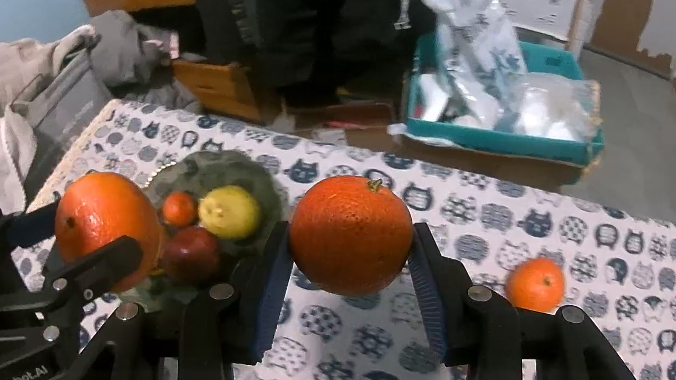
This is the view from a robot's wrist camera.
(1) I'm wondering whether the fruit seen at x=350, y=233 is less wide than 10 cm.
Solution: Yes
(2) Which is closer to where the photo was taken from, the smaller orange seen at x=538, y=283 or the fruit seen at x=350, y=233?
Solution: The fruit
